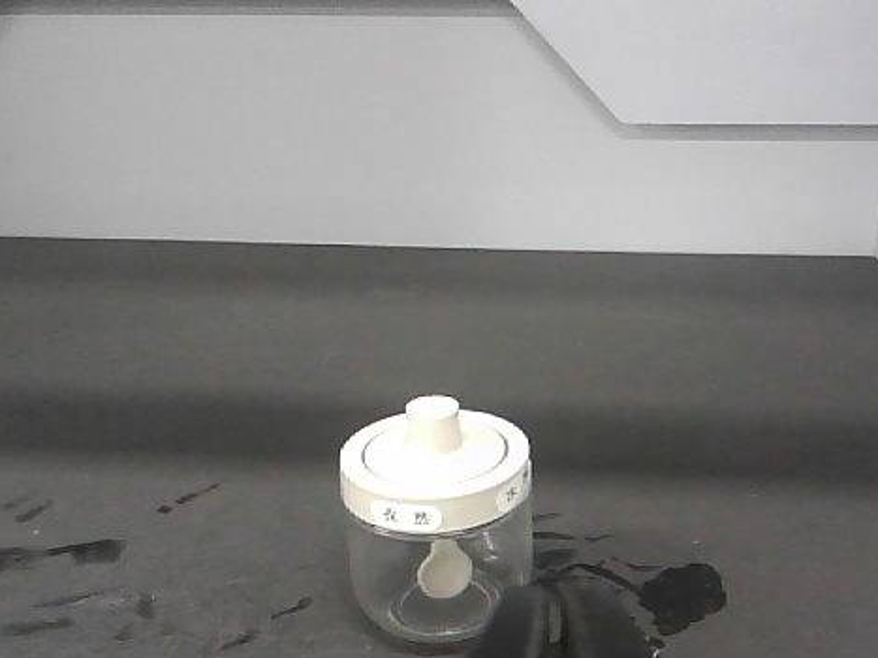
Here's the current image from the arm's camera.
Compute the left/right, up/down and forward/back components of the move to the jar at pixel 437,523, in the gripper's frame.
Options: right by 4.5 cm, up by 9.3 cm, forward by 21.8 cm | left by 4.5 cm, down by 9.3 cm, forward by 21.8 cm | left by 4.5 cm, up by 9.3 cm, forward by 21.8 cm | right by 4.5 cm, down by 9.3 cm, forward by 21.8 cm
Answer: left by 4.5 cm, down by 9.3 cm, forward by 21.8 cm
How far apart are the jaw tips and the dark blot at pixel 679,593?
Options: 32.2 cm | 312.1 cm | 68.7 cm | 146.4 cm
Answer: 32.2 cm
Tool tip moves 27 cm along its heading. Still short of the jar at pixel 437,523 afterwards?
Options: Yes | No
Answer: No
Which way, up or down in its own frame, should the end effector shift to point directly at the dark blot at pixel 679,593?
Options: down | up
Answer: down
